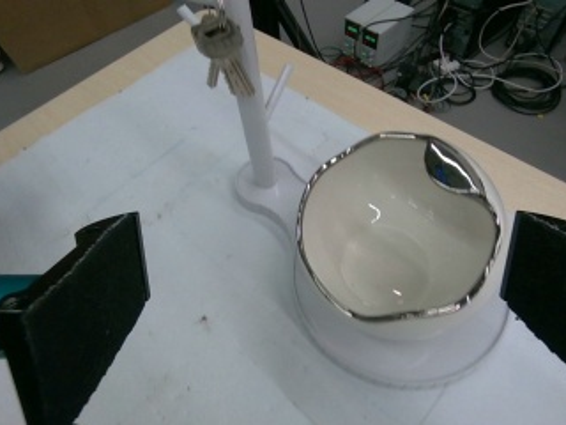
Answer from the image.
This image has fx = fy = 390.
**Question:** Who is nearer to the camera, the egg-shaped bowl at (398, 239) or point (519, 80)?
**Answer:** the egg-shaped bowl at (398, 239)

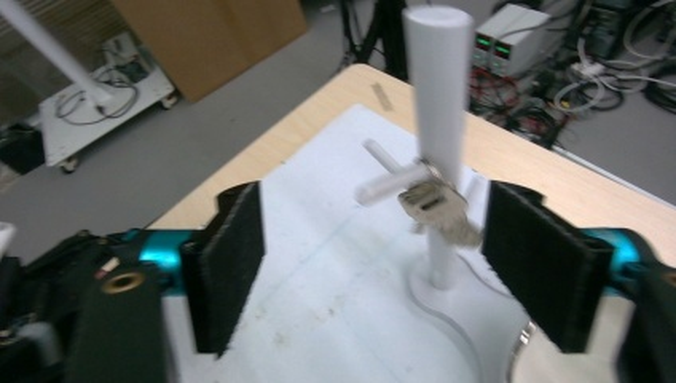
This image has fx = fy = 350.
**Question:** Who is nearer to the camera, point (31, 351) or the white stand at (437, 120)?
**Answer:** the white stand at (437, 120)

